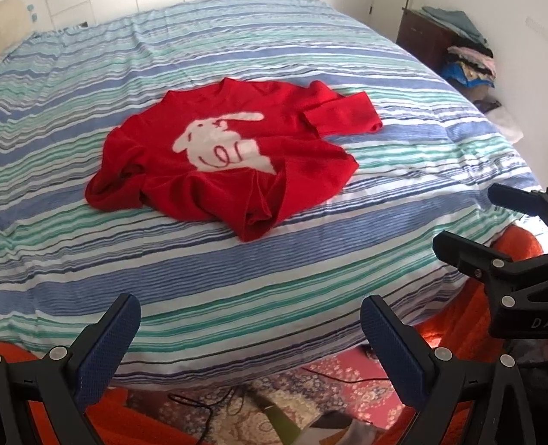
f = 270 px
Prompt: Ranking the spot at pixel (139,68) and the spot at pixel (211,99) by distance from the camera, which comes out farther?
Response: The spot at pixel (139,68)

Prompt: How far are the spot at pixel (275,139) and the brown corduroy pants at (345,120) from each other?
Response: I'd need a view that shows the brown corduroy pants, and this one doesn't.

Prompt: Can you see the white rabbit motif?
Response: Yes

